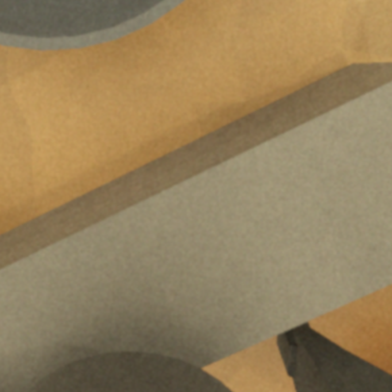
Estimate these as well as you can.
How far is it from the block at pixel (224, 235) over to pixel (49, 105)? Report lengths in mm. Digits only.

80

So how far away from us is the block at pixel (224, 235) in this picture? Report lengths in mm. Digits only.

121

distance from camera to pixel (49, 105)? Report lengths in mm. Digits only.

160

